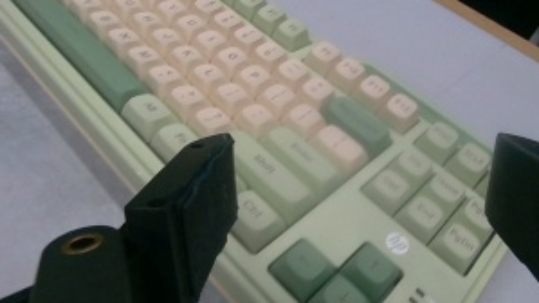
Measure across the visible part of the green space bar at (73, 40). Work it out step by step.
Real size ~ 1.8 cm
Edges: (61, 52), (87, 28)
Size in the image = sqrt((87 - 61)**2 + (52 - 28)**2) = 35 px
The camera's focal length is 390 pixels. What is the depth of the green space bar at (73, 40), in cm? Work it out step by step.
Depth = focal length * real size / size in the image = 390 * 1.8 / 35 = 20.1 cm
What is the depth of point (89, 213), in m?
0.165
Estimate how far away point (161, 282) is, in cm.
6.8
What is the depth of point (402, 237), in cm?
16.8
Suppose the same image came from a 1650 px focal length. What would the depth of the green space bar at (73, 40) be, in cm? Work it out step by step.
Depth = focal length * real size / size in the image = 1650 * 1.8 / 35 = 84.9 cm
